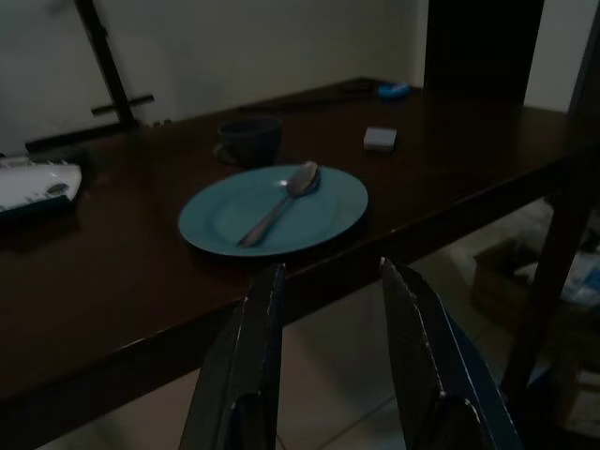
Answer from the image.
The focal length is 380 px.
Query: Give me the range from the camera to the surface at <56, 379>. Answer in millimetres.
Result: 266mm from the camera.
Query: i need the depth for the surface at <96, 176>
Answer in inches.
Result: Approximately 24.5in.
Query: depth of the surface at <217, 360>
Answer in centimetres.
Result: Its depth is about 7.3cm.
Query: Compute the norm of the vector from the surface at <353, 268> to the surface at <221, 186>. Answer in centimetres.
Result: I'd say 21.9cm.
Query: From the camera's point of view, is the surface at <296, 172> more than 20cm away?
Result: Yes
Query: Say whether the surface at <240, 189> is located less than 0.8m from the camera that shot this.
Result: Yes
